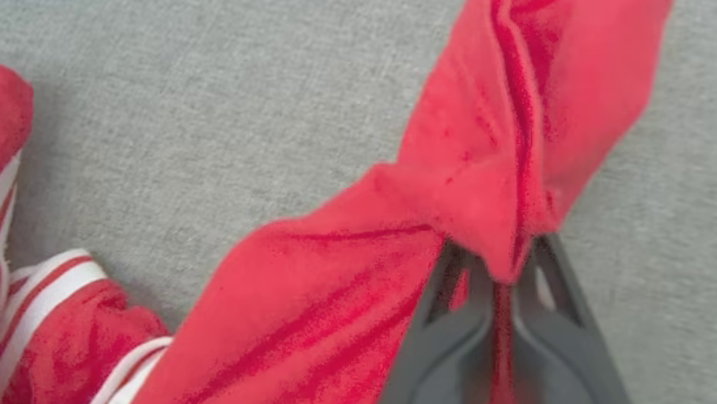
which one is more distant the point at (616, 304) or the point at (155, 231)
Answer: The point at (155, 231)
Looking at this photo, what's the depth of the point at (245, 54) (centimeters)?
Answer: About 23.6 cm
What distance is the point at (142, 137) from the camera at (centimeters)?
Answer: About 23.1 cm
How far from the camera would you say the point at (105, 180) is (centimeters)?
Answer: About 22.7 cm
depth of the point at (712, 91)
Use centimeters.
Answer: About 20.4 cm
